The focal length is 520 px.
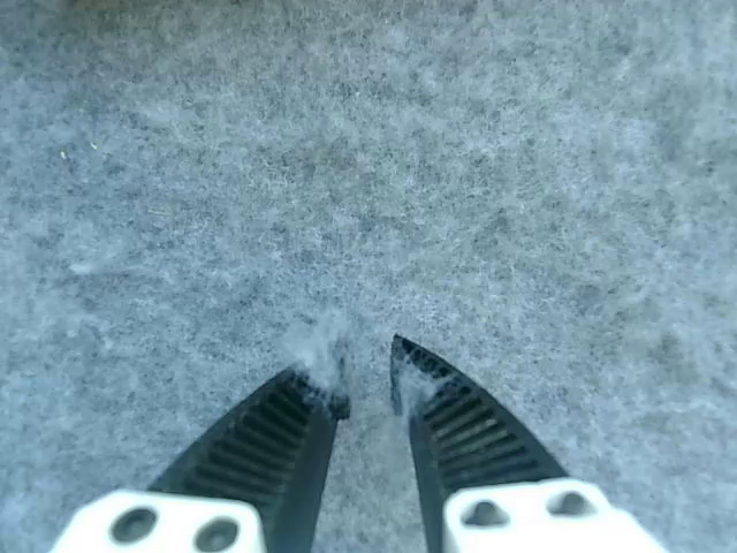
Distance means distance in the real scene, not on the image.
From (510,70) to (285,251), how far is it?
0.075 m

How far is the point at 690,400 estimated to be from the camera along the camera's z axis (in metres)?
0.129

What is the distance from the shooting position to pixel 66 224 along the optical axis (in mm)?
137

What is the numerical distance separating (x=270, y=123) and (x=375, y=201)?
0.114ft

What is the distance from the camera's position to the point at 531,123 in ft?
0.442

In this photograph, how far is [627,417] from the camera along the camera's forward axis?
0.129m

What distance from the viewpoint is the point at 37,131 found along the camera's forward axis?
0.457 ft

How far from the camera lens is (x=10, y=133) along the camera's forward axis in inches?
5.49

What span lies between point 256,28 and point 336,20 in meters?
0.022

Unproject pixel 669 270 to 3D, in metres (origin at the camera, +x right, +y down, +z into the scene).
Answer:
(0.076, -0.001, 0.131)

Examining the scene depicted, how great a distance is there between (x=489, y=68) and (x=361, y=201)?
0.158ft

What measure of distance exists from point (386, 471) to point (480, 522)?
0.184 ft

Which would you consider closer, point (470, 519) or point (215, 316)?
point (470, 519)

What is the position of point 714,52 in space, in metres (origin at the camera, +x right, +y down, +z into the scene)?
(0.089, -0.058, 0.134)

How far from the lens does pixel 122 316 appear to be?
5.33 inches

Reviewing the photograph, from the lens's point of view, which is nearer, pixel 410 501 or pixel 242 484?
pixel 242 484

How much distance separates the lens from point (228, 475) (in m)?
0.084

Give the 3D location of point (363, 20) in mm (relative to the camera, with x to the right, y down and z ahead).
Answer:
(-1, -67, 138)

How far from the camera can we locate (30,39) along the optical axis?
0.141 metres

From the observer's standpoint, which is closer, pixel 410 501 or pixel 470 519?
pixel 470 519

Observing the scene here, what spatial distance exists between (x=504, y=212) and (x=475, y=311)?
0.027 metres
